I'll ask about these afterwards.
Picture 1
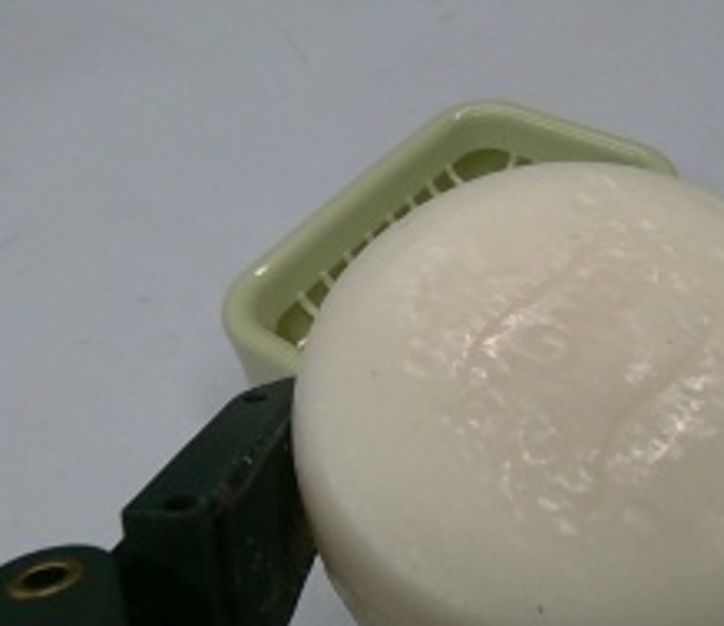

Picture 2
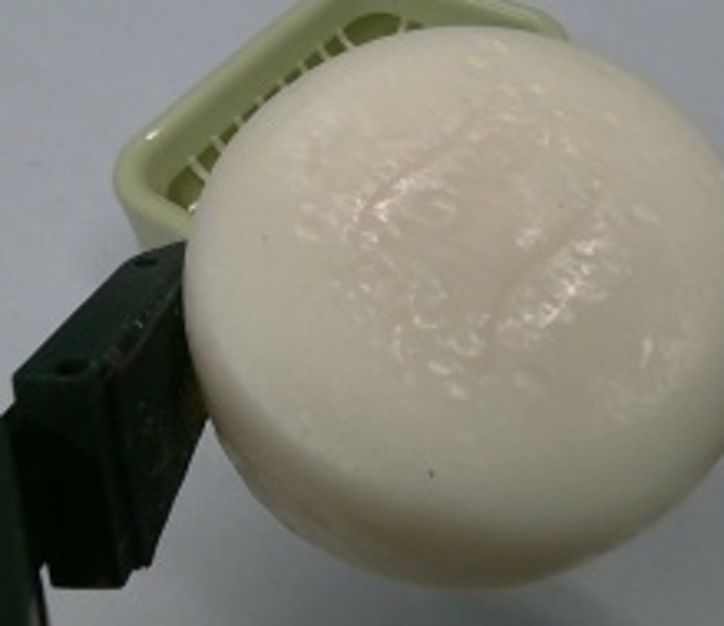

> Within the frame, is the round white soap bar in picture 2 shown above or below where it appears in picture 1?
above
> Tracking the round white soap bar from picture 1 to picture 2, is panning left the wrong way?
no
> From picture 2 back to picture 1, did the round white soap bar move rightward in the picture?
yes
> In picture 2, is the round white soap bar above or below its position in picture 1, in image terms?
above
